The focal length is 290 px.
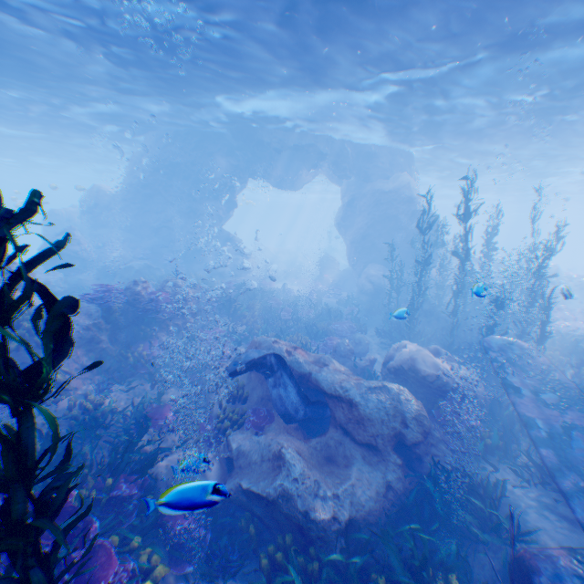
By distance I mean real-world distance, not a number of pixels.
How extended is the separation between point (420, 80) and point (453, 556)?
16.9m

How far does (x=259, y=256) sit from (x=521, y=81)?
31746 mm

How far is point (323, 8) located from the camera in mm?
9359

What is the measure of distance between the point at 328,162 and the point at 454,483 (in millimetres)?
22291

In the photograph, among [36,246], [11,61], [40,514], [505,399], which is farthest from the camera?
[36,246]

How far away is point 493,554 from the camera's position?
5691 mm

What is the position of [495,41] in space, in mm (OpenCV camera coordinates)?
(7263, -8960, 10445)

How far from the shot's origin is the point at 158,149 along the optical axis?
22.7 meters

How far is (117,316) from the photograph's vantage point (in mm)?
10281

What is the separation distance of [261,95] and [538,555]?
1941 cm

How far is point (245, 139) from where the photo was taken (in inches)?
851

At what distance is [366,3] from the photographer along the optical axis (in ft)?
29.7

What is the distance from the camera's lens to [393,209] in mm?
22688

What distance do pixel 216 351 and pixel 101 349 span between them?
12.8ft

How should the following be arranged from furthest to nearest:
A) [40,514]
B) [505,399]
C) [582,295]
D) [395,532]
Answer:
[582,295], [505,399], [395,532], [40,514]

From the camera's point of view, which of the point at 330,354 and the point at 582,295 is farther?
the point at 582,295

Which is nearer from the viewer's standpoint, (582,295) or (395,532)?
(395,532)

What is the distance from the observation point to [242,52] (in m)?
12.0

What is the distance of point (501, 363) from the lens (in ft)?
29.3

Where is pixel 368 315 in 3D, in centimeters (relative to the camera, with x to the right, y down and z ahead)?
(552, 169, 2116)

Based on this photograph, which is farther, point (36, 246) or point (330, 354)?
point (36, 246)

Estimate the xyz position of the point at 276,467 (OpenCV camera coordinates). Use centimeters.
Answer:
(-36, 396, 658)

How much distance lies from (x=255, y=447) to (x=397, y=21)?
13867mm
